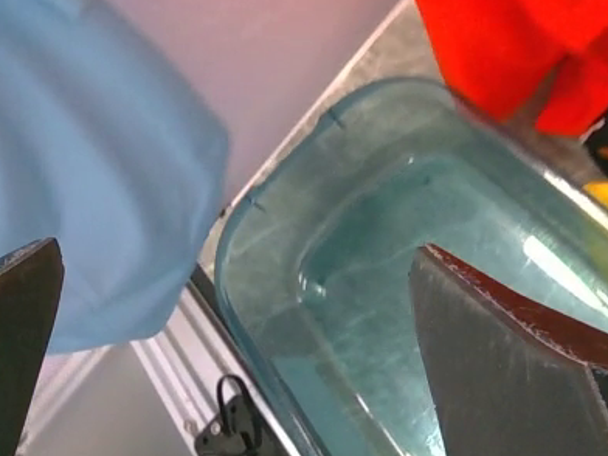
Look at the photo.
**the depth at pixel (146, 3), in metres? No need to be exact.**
0.48 m

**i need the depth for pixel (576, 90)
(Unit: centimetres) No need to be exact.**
43 cm

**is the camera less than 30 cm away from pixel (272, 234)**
no

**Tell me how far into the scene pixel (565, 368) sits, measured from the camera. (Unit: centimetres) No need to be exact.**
8 cm

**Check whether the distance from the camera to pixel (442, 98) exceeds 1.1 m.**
no

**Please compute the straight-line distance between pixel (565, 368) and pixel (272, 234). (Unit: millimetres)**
522 mm

